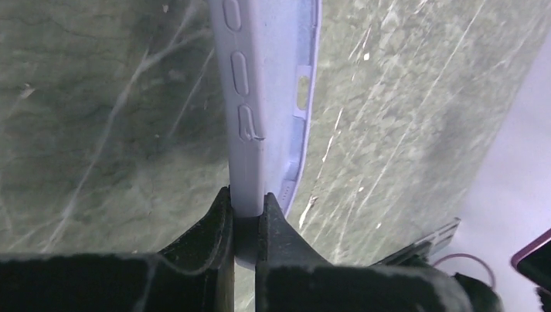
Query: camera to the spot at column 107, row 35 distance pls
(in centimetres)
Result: 13 centimetres.
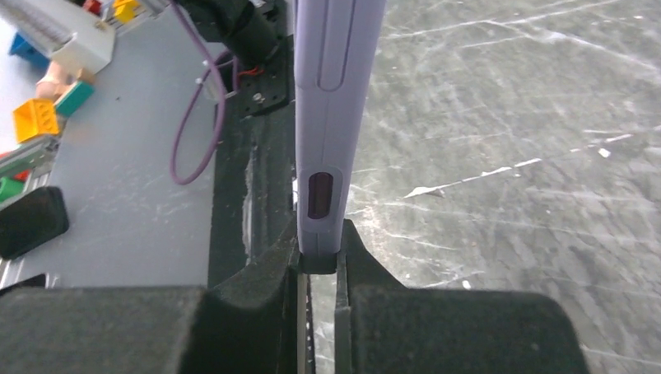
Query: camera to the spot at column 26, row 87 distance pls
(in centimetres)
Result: 233 centimetres.
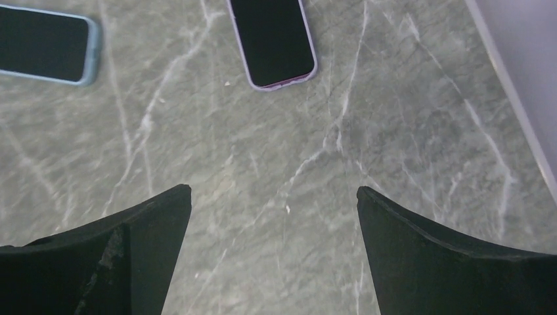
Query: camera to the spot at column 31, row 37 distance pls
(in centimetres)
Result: 32 centimetres.
